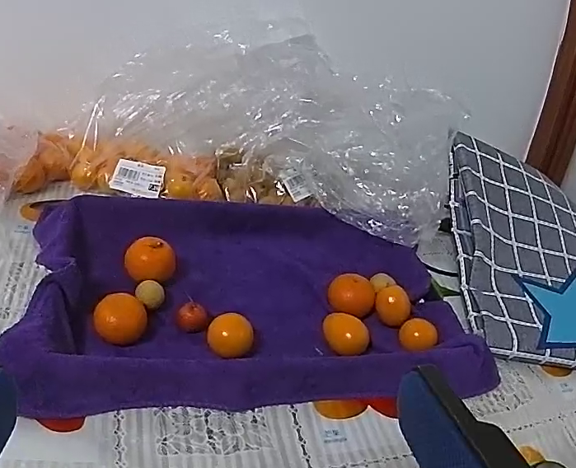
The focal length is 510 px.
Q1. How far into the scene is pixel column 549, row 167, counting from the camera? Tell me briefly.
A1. 78.0 cm or so.

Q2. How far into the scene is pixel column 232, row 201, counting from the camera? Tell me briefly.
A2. 50.2 cm or so.

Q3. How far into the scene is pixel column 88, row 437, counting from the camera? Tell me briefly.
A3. 29.0 cm or so.

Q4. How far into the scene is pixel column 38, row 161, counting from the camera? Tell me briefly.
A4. 51.0 cm or so.

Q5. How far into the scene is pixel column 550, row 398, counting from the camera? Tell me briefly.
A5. 40.4 cm or so.

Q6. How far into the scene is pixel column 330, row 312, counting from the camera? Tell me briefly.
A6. 44.1 cm or so.

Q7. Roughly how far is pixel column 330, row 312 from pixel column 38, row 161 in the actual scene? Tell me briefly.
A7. About 35.4 cm, straight-line.

